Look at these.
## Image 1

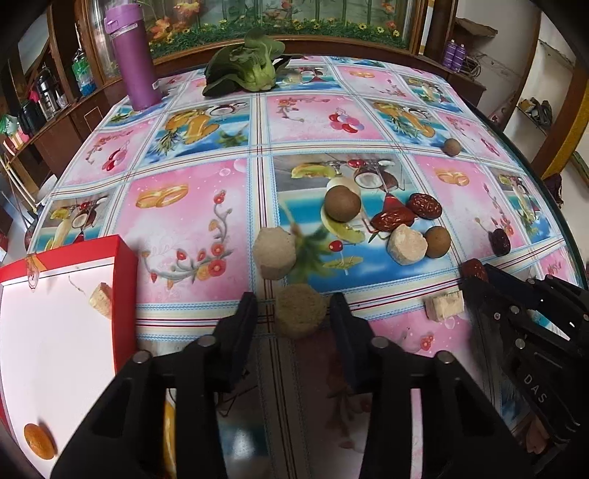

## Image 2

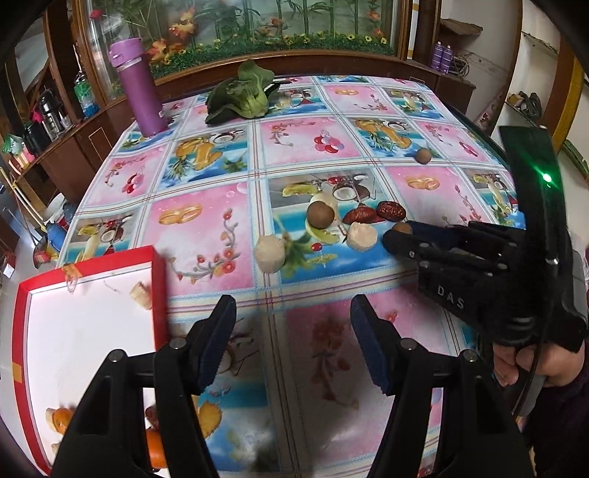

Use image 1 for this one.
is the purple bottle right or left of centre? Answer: left
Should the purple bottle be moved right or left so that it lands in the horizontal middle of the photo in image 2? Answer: right
